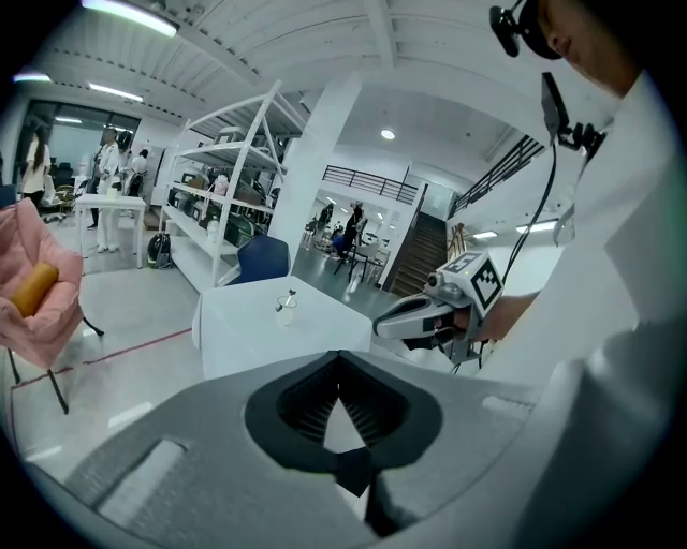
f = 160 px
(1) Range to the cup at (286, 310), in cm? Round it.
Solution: Roughly 58 cm.
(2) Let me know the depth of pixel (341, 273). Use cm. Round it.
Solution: Maybe 323 cm.
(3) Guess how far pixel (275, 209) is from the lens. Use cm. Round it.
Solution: Roughly 134 cm from the viewpoint.
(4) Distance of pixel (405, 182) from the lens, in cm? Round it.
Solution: Somewhere near 600 cm.
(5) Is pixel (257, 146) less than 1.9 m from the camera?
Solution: yes
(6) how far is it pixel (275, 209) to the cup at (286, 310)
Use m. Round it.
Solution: About 1.11 m apart.
